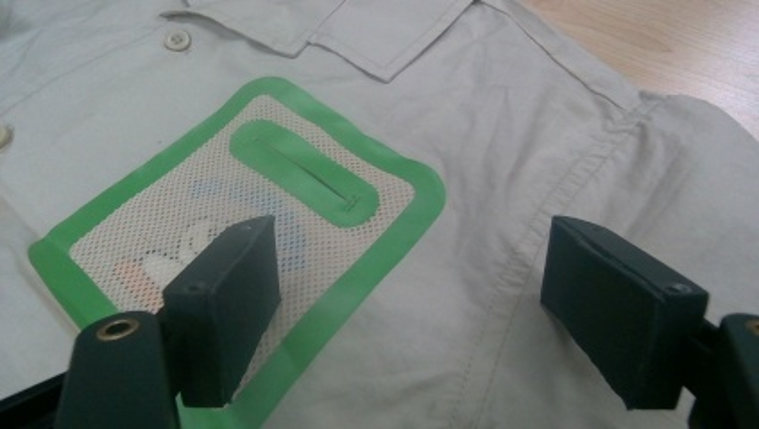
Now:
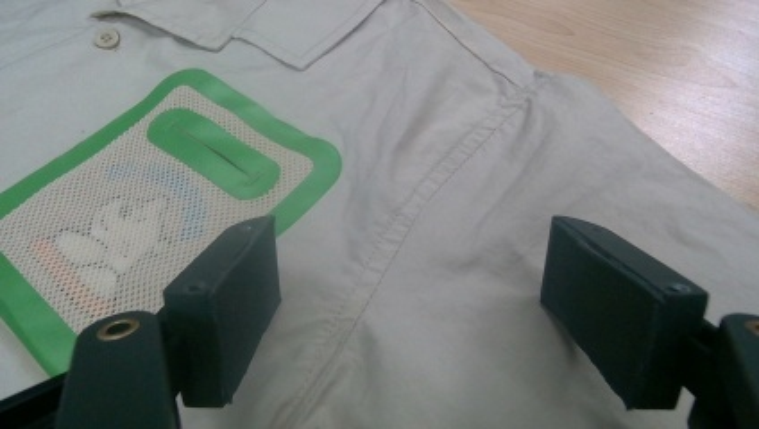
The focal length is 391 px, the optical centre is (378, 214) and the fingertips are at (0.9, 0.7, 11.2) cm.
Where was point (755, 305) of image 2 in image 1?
out of view
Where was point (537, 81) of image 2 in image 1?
[647, 103]
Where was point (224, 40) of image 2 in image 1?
[301, 45]
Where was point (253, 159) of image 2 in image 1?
[348, 182]
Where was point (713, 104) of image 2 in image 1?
out of view
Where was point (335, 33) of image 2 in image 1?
[418, 41]
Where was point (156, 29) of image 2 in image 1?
[229, 31]
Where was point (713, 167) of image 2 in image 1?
out of view
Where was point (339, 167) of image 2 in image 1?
[442, 195]
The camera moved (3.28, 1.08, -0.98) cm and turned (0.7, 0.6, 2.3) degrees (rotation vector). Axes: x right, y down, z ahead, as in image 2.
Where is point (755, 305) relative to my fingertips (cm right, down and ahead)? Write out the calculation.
Same point in image 1: out of view, so can't triangulate
Estimated depth ≈ 10.7 cm
Right of the camera = (x - centre x) · depth / focal length = (755 - 378) · 10.7 / 391 = 10.3 cm
Down from the camera = (y - centre y) · depth / focal length = (305 - 214) · 10.7 / 391 = 2.5 cm
Offset = (right, down, depth) - fingertips = (10.3, 2.5, 10.7) - (0.9, 0.7, 11.2) = (9.4, 1.8, -0.5) cm
If I closed now, would that point be between the fingertips? no
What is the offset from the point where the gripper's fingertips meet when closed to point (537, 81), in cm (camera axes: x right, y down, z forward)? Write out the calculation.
Same point in image 1: (647, 103)
Lens distortion: small
Without the rotation = (647, 103) rotated by (-0.7, -0.6, -2.3) degrees = (636, 98)
Shift in x = 636 - 537 = 99 px
Pixels from centre = 636 - 378 = 258 px
Depth = (focal length · move right - pixels from centre · move ahead) / shift = (391 · 3.28 - 258 · (-0.98)) / 99 = (1282.48 - (-252.84)) / 99 = 1535.32 / 99 = 15.5 cm
Right of the camera = (x - centre x) · depth / focal length = (537 - 378) · 15.5 / 391 = 6.3 cm
Down from the camera = (y - centre y) · depth / focal length = (81 - 214) · 15.5 / 391 = -5.3 cm
Offset = (right, down, depth) - fingertips = (6.3, -5.3, 15.5) - (0.9, 0.7, 11.2) = (5.4, -6.0, 4.3) cm
If I closed now, would that point be between the fingertips? no
